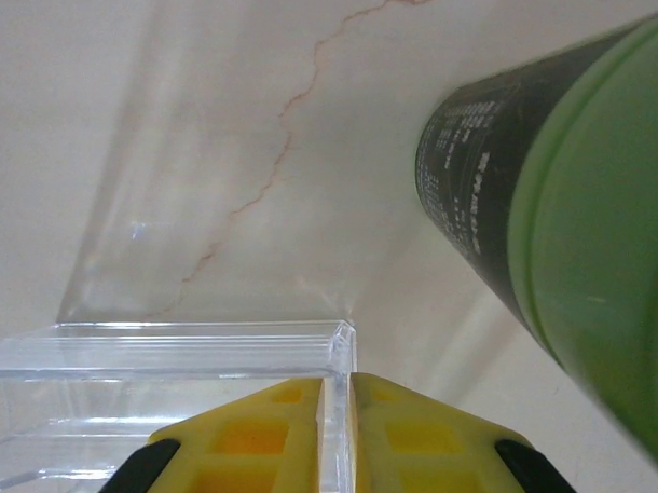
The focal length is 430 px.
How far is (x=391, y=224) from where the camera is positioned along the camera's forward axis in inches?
5.26

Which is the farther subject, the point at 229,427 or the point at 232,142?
the point at 232,142

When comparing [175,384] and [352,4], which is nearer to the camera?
[352,4]

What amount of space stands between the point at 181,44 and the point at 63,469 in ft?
0.537

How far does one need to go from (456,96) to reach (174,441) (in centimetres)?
10.0

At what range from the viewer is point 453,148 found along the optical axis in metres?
0.083

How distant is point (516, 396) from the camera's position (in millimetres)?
149

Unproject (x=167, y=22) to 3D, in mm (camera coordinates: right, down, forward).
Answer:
(-46, -64, 120)

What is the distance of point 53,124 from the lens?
129 millimetres

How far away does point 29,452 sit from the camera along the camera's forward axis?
164 millimetres

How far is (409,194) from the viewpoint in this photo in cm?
13.0

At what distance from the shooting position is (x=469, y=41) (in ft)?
0.387

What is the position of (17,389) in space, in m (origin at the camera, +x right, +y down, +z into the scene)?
(-0.116, 0.053, 0.157)

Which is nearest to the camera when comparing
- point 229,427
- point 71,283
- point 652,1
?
point 229,427

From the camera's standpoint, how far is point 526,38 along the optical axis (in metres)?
0.118

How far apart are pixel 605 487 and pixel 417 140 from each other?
5.83 inches

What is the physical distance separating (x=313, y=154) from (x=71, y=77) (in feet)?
0.247

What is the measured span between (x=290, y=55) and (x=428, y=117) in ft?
0.143

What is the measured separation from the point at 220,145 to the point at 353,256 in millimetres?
54

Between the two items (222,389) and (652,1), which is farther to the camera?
(222,389)

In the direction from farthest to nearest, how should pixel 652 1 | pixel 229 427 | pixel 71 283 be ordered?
pixel 71 283
pixel 652 1
pixel 229 427

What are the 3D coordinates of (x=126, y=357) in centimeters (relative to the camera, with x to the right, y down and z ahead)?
(-7.1, 3.9, 14.9)

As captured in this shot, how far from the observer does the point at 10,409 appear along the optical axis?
159mm
